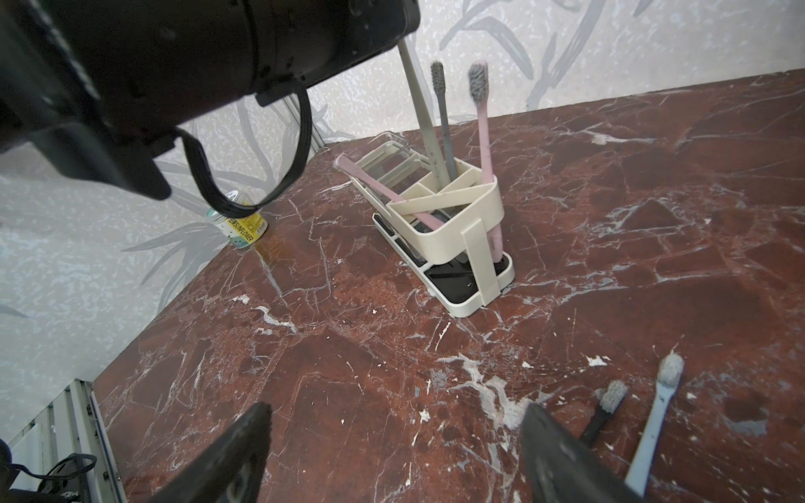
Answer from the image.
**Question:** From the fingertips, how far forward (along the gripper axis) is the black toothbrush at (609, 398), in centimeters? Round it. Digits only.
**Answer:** 7

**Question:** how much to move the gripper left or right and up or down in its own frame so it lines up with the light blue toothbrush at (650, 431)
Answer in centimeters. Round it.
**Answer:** right 16, then down 9

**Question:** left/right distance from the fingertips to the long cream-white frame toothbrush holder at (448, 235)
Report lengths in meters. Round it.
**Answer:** right 0.04

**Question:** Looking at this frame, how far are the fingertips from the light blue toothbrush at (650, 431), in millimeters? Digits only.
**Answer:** 194

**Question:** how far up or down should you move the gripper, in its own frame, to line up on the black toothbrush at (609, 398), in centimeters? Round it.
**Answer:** down 8

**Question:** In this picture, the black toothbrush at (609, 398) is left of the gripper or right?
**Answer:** right

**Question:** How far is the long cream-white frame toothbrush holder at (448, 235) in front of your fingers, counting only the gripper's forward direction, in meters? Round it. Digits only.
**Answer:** 0.14

